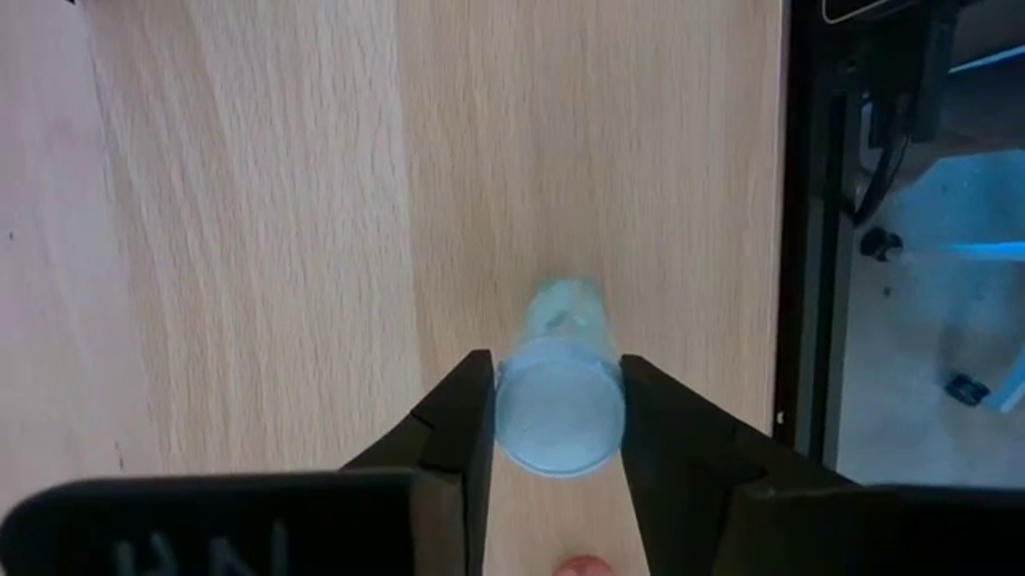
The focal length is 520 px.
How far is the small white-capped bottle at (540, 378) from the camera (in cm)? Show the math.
True size: about 2.3 cm
Opposite edges: (497, 378), (620, 378)
Apparent size = 620 - 497 = 123 px
Distance from the camera = focal length * true size / apparent size = 520 * 2.3 / 123 = 9.7 cm
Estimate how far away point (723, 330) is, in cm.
16.7
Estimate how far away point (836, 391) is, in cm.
21.7
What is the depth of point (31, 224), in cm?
19.4
